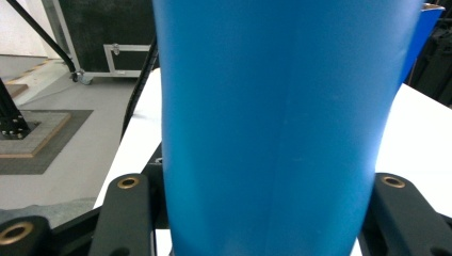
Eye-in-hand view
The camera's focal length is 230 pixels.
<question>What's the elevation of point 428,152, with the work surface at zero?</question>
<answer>0.0 centimeters.</answer>
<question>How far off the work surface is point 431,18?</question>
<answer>15.1 centimeters.</answer>
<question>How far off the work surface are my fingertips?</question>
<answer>11.9 centimeters.</answer>
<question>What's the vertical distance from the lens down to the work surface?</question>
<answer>18.7 centimeters.</answer>
